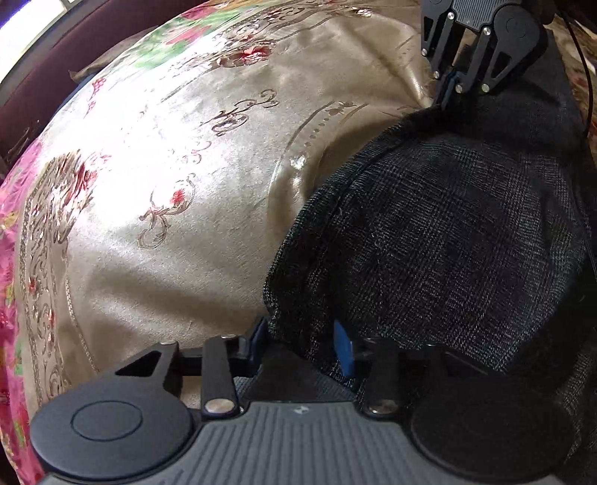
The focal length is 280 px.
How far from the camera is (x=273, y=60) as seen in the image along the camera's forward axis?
0.952 feet

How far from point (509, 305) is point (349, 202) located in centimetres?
12.0

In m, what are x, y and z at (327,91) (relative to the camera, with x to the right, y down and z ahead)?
(0.026, -0.162, 0.239)

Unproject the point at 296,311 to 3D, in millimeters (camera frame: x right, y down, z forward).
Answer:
(-3, 30, 151)

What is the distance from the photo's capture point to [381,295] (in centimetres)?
14.9

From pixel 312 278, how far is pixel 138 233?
0.144 metres

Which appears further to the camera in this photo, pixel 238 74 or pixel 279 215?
pixel 238 74

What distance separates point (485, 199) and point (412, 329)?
104 millimetres

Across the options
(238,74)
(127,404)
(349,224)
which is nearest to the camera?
(127,404)

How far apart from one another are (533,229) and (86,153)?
1.735ft

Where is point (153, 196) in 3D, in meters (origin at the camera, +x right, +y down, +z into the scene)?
(-0.126, -0.052, 0.212)

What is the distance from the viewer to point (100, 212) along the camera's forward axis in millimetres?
221

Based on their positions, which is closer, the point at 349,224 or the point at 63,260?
the point at 349,224

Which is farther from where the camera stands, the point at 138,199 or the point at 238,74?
the point at 238,74

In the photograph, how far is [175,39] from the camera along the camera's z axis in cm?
46.1

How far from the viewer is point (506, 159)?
167mm

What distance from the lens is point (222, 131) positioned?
0.238 m

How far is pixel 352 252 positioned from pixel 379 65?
0.237 meters

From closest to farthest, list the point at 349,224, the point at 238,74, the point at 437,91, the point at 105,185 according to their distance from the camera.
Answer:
the point at 349,224
the point at 437,91
the point at 105,185
the point at 238,74

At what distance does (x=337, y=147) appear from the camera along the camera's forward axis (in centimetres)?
20.1

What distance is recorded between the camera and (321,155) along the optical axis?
0.654ft

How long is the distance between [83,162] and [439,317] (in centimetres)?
45.7

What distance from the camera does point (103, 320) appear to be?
0.171m
